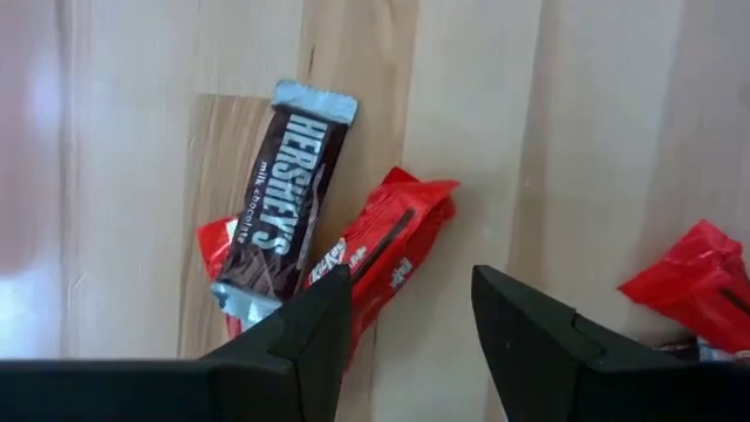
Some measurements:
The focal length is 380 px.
left shift needed to align gripper with the red wrapper at (377, 260)? (Y/N)
Y.
Need to know: does aligning with the dark bar at (284, 201) require a leftward move of the jaws? (Y/N)
Y.
distance camera the red wrapper at (377, 260)
Roughly is fine.
Depth: 13 centimetres.
Range to the dark bar at (284, 201)? Roughly is fine.
14 centimetres or so.
